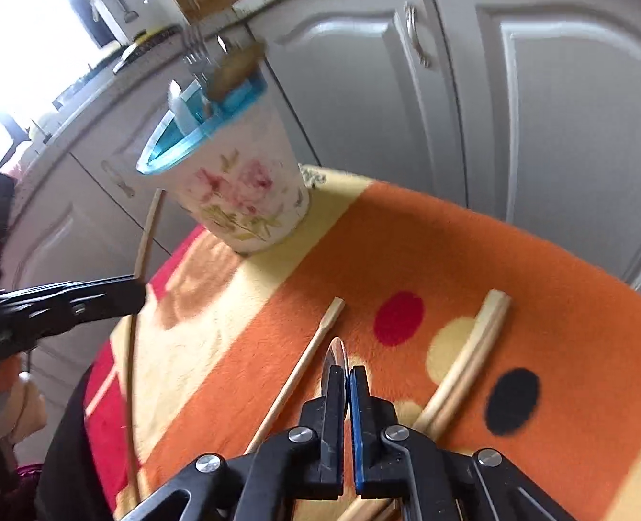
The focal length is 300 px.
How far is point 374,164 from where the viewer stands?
26.15 inches

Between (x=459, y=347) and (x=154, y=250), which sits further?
(x=154, y=250)

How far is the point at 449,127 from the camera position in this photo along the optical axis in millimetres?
428

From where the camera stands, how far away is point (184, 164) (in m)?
0.17

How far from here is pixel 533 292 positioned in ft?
0.45

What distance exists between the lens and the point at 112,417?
0.673ft

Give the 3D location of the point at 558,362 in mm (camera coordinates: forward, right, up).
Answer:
(108, 122, -48)

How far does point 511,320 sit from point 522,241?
2.33 inches

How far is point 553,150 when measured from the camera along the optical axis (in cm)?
30.1

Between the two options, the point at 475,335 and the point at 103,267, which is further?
the point at 103,267

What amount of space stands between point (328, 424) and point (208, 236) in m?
0.27

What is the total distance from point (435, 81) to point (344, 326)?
16.24 inches

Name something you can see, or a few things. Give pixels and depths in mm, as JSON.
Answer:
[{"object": "metal spoon", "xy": [334, 354], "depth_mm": 126}, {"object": "thin chopstick", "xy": [308, 358], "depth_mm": 168}]

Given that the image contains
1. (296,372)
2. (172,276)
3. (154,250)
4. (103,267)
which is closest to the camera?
(296,372)

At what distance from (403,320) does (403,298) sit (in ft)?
0.05

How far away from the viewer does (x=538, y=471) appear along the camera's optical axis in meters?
0.08

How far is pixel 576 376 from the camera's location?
0.10 m

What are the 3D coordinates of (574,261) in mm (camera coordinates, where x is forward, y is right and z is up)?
(134, 158, 6)
